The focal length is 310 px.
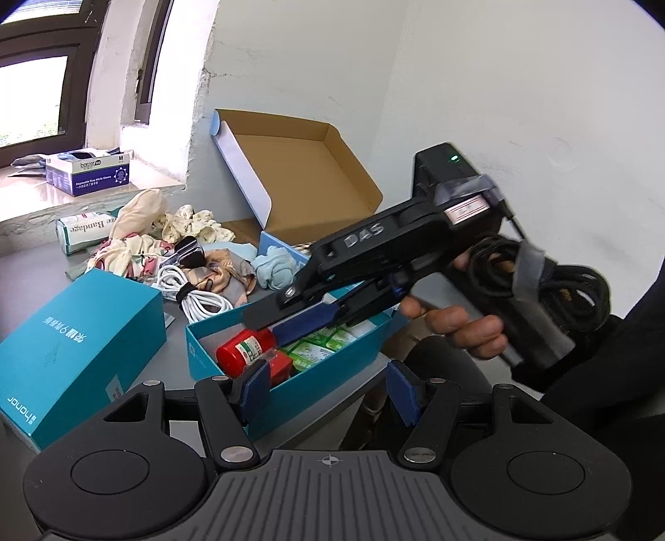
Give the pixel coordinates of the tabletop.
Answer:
(25, 274)

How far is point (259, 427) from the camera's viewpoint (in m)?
0.19

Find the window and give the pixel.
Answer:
(37,83)

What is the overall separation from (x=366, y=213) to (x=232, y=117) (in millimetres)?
352

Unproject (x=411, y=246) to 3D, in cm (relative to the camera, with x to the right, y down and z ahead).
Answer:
(4.7, -2.5, 17.7)

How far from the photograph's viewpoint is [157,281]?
0.29 m

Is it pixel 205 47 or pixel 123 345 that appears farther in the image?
pixel 205 47

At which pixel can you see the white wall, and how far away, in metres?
(477, 83), 0.616 metres

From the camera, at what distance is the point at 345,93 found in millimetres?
693

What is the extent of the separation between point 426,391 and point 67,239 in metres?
0.45

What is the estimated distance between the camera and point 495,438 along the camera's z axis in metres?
0.06

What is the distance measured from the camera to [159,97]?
1.847 ft

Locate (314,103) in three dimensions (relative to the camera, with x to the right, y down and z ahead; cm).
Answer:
(-3.8, -43.9, 64.5)

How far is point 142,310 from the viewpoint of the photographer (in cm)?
20.8

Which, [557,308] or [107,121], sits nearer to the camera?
[557,308]

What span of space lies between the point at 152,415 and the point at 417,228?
0.15 m

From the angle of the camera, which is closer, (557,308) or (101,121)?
(557,308)

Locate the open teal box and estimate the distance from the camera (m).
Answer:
(332, 374), 0.234 m

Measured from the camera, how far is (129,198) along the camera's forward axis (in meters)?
0.45

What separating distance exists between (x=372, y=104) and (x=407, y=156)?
0.19 metres

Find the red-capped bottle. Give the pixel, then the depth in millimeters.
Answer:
(245, 352), 209 millimeters

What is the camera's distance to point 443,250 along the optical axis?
187 millimetres
